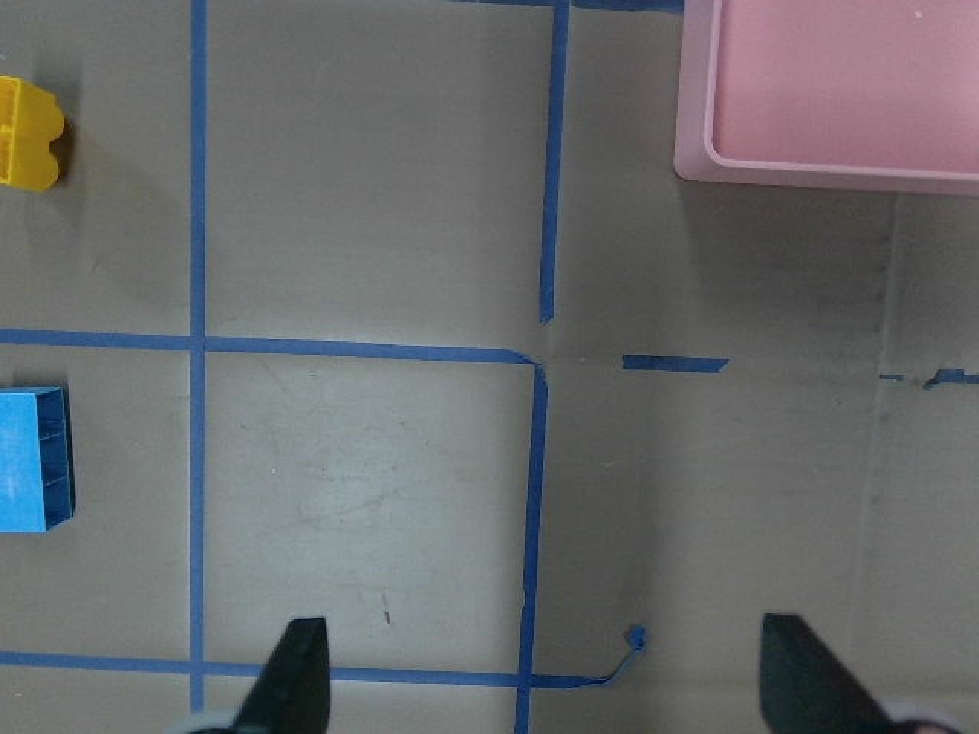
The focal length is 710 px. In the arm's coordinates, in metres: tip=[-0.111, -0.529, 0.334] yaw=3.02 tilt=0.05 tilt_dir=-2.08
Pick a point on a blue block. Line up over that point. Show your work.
Blue block: at (35, 465)
Spot straight below the gripper: (506, 418)
Offset right in the picture ~ -0.313 m
Offset up in the picture ~ -0.021 m
Picture right, in the arm's axes = (cos(yaw), sin(yaw)) = (cos(3.02), sin(3.02)) = (-0.993, 0.121)
Picture up, in the arm's axes = (-sin(yaw), cos(yaw)) = (-0.121, -0.993)
Move = offset right * picture right + offset up * picture up = -0.313 * (-0.993, 0.121) + (-0.021) * (-0.121, -0.993) = (0.313, -0.017) m
New position = tip + move = (-0.111, -0.529) + (0.313, -0.017) = (0.202, -0.546) m
Length of the move = sqrt(0.313**2 + (-0.017)**2) = 0.313 m
Lined up before moving (within 0.02 m)? 0.313 >= 0.02, so no
